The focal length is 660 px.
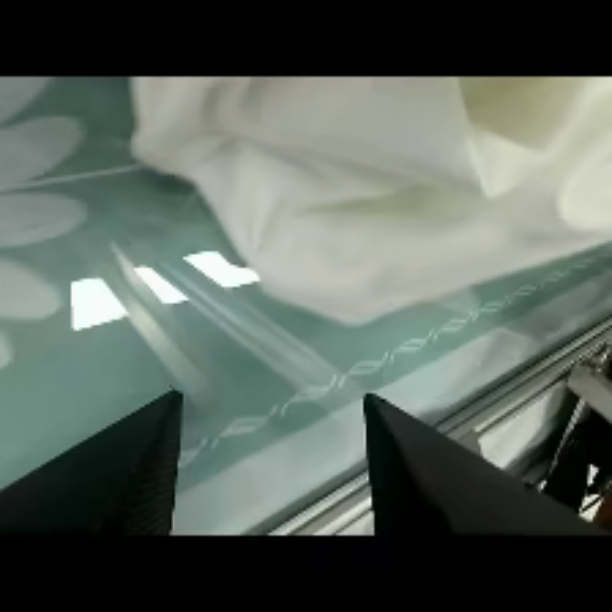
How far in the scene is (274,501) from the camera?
302 mm

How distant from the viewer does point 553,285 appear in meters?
0.405

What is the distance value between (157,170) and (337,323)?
0.372 ft

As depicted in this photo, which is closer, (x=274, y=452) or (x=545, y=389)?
(x=274, y=452)

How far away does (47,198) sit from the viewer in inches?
6.35

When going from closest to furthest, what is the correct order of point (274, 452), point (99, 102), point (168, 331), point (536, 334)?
point (99, 102) < point (168, 331) < point (274, 452) < point (536, 334)

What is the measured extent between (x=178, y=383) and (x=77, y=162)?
8.7 cm

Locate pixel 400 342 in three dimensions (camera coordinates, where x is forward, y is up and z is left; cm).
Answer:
(30.9, -1.2, -5.4)

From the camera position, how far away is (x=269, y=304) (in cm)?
23.3

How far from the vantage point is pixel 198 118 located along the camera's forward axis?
175 millimetres

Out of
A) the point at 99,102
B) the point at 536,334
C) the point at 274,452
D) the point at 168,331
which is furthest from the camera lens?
the point at 536,334

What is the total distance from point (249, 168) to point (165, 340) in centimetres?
6.0

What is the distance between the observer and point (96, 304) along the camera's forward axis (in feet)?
0.608

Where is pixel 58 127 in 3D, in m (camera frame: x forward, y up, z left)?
(0.155, 0.045, 0.053)

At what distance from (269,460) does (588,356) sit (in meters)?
0.325

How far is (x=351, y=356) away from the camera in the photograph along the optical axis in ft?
0.937

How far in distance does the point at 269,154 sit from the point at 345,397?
0.457 ft

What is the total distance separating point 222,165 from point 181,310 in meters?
0.047

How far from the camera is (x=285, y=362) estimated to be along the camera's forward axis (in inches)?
10.08

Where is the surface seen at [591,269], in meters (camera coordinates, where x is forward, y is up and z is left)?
(0.438, 0.032, -0.204)

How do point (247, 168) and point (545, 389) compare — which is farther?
point (545, 389)

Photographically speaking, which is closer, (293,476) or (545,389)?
(293,476)

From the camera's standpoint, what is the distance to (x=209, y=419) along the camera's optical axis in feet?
0.792
